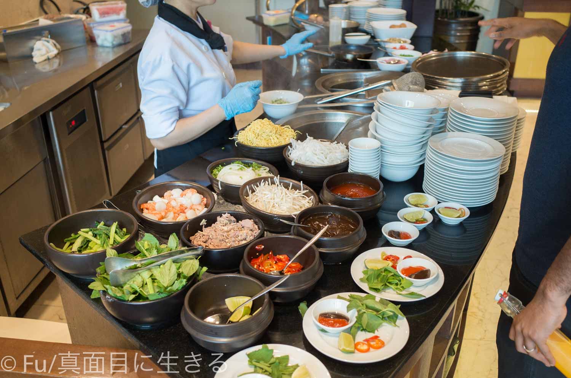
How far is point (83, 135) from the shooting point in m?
3.40

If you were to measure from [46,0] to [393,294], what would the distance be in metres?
4.67

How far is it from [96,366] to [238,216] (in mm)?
587

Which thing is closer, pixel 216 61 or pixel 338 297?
pixel 338 297

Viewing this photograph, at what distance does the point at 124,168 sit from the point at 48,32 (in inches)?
49.0

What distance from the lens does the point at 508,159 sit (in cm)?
200

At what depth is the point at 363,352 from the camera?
43.7 inches

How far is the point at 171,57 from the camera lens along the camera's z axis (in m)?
2.11

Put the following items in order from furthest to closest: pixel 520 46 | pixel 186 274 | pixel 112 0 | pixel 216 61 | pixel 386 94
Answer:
pixel 520 46, pixel 112 0, pixel 216 61, pixel 386 94, pixel 186 274

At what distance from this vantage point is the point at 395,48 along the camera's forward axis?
142 inches

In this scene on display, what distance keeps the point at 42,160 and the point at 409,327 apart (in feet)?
8.56

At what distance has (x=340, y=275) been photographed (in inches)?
55.0

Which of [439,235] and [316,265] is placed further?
[439,235]

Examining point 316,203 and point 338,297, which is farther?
point 316,203

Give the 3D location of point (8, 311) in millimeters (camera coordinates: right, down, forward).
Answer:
(-1588, 701, 2699)

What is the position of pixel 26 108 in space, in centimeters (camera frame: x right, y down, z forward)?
(-149, -46, 271)

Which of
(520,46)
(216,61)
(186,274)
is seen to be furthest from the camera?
(520,46)

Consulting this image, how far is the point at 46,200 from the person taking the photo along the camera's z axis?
9.93 ft

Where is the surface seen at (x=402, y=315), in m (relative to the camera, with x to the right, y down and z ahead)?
(0.30, 0.32, 1.18)

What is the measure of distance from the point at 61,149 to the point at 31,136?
0.95 feet

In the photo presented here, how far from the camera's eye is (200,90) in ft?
7.56

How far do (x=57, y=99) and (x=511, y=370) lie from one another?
9.30 feet

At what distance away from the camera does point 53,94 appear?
2947mm
